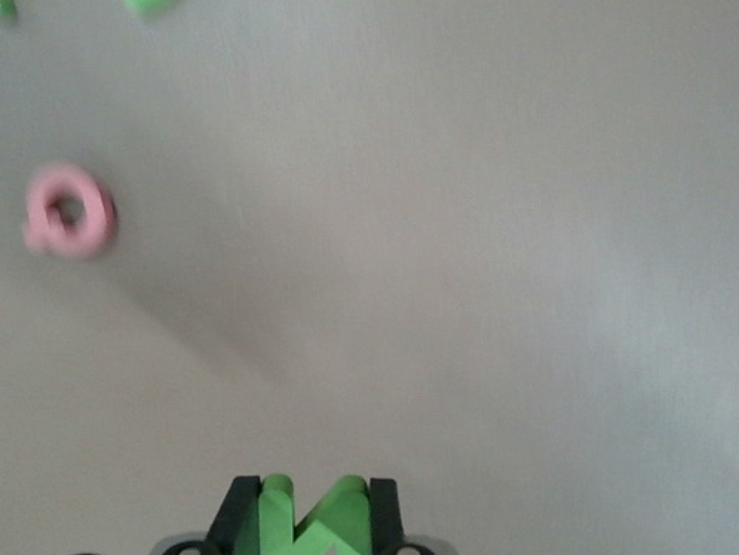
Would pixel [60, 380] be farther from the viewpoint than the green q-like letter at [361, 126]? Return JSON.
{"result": null}
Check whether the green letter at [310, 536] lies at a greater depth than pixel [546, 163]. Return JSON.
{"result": false}
